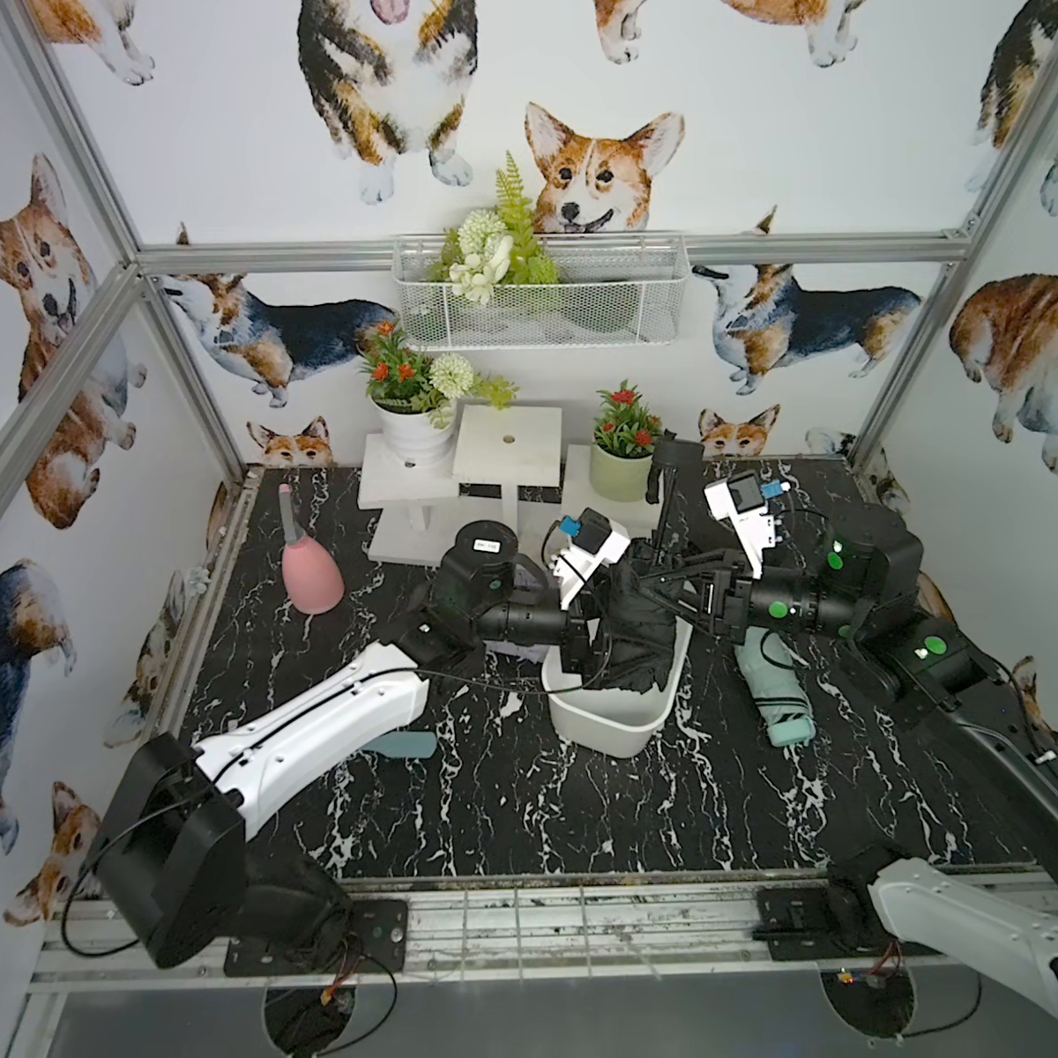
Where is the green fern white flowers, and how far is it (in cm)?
(486, 251), 80.7 cm
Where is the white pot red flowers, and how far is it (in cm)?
(413, 403), 90.5 cm
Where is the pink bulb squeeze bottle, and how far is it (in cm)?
(314, 583), 99.8 cm
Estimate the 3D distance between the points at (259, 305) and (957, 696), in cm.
101.8
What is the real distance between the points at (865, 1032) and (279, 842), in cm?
69.2
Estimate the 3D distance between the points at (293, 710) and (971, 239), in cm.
106.7
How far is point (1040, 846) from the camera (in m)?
0.453
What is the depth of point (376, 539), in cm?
113.0
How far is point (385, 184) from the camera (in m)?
0.886
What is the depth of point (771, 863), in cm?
80.9
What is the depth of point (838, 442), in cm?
126.5
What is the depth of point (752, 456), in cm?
128.1
